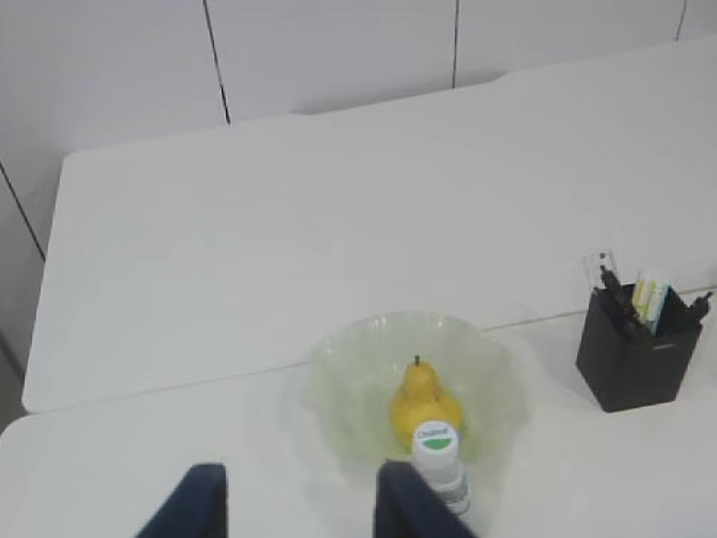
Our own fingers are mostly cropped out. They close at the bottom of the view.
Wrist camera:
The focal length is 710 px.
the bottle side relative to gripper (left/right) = right
